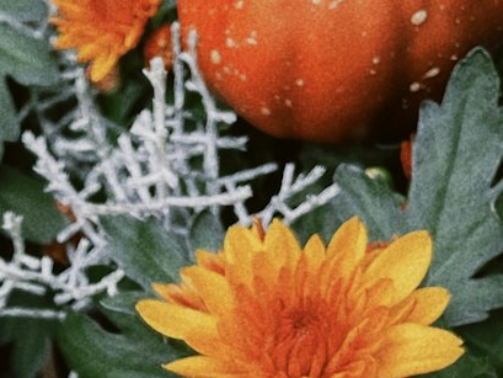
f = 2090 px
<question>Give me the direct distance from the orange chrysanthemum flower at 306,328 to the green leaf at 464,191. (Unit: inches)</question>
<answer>2.7 inches</answer>
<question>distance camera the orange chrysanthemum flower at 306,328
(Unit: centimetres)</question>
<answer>33.8 centimetres</answer>
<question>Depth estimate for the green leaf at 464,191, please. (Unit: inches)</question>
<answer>15.3 inches</answer>
